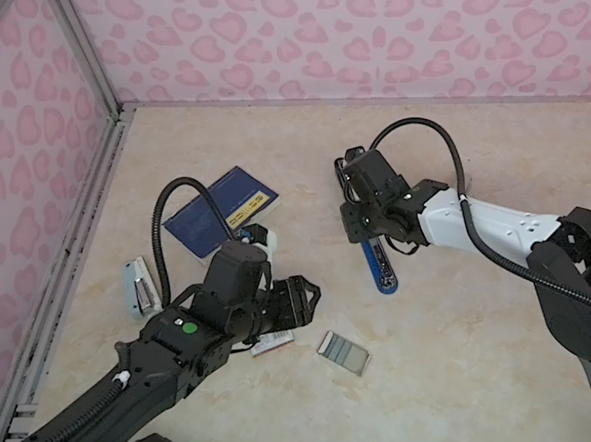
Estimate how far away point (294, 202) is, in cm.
107.0
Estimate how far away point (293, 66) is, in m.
1.190
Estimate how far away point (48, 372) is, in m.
0.867
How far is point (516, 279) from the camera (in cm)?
52.1
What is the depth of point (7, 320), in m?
0.908
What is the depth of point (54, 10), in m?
1.030
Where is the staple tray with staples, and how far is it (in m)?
(350, 356), 0.874 m
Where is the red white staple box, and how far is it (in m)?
(267, 342), 0.883 m
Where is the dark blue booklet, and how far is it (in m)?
(244, 199), 1.050 m
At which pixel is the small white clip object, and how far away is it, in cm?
(141, 286), 94.6 cm
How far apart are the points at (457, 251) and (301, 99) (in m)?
0.495
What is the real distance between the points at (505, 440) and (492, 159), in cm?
52.4
